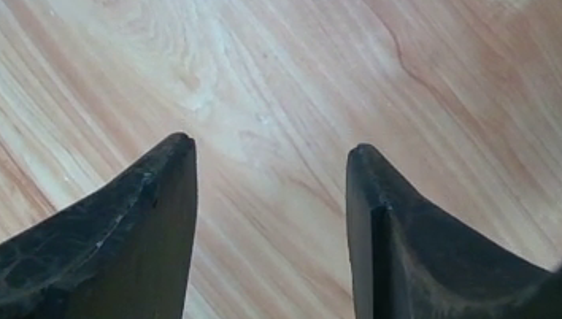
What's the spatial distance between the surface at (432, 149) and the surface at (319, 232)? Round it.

Roughly 6cm

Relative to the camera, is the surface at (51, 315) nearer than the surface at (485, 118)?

Yes

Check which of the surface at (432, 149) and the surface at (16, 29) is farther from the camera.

The surface at (16, 29)

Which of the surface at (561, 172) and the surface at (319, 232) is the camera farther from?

The surface at (319, 232)

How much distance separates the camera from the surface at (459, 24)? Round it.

Roughly 24cm

